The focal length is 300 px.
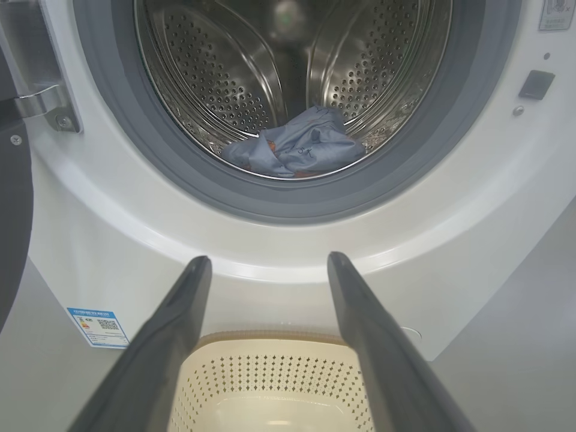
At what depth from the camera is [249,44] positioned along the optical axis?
21.03 inches

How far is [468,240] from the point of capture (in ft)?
1.061

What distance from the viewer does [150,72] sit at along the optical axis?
0.274 m

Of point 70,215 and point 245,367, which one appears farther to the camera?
point 245,367

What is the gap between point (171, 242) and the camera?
1.058ft

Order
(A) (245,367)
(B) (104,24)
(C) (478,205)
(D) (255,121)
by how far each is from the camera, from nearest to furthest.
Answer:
(B) (104,24) < (C) (478,205) < (A) (245,367) < (D) (255,121)

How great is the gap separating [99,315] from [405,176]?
412mm

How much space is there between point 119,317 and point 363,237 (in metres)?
0.332

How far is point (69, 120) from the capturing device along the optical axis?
244 millimetres

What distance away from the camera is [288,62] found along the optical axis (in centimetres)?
54.7

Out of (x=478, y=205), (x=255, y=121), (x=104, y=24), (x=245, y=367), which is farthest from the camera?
(x=255, y=121)

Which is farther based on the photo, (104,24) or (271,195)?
(271,195)

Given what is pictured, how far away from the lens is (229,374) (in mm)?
429

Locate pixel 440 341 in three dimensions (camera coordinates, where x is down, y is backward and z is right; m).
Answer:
(0.187, -0.443, 0.227)

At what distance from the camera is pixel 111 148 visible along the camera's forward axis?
0.262 metres

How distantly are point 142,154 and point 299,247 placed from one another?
0.194 metres

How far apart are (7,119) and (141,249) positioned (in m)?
0.164

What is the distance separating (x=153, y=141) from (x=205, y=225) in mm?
102

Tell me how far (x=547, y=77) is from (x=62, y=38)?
0.393m

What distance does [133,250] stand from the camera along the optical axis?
0.309 meters

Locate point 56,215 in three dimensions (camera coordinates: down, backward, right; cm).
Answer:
(-0.1, -27.9, -23.2)

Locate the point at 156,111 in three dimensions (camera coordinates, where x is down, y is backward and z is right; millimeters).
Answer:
(-103, -278, -129)
